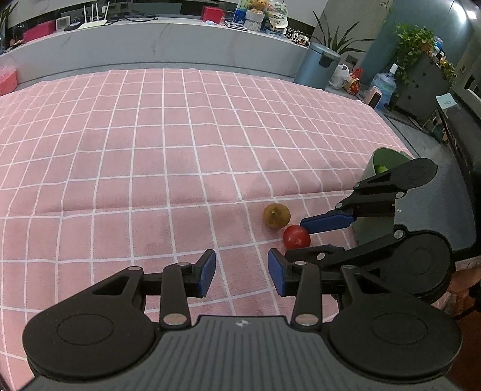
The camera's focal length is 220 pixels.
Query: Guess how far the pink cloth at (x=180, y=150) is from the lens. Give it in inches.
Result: ~10.4 in
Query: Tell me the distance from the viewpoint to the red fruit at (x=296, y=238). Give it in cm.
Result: ~20.8 cm
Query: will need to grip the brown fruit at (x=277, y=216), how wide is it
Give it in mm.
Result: ~29 mm
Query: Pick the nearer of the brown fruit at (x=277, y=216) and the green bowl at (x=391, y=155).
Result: the brown fruit
